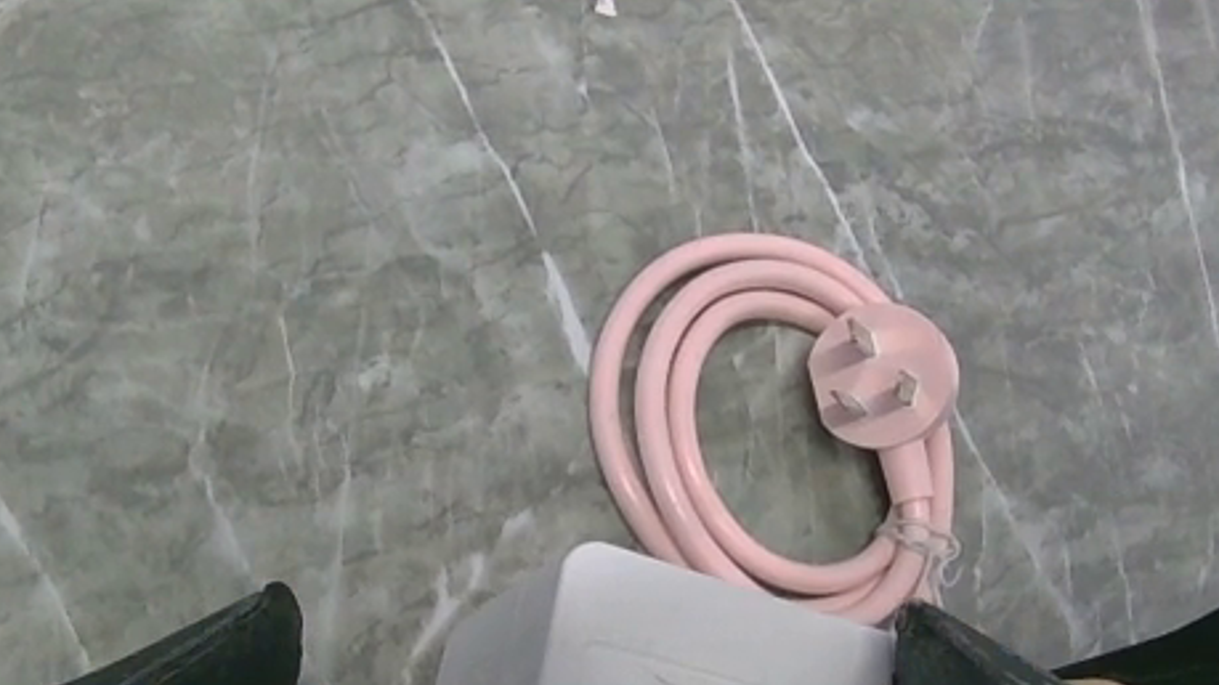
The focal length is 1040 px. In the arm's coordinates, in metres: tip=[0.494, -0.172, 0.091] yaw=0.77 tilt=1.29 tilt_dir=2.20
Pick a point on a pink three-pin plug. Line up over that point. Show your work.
Pink three-pin plug: pixel (885, 380)
Where the gripper would land: (592, 621)
Gap right in the picture ~ 0.096 m
Gap up in the picture ~ 0.083 m
Picture right, in the arm's axes = (cos(yaw), sin(yaw)) = (cos(0.77), sin(0.77)) = (0.718, 0.696)
Picture up, in the arm's axes = (-sin(yaw), cos(yaw)) = (-0.696, 0.718)
Move = gap right * picture right + gap up * picture up = 0.096 * (0.718, 0.696) + 0.083 * (-0.696, 0.718) = (0.011, 0.126) m
Goal = tip + move = (0.494, -0.172) + (0.011, 0.126) = (0.505, -0.046) m
Length of the move = sqrt(0.011**2 + 0.126**2) = 0.126 m
Already lined up (within 0.02 m)? 0.126 >= 0.02, so no
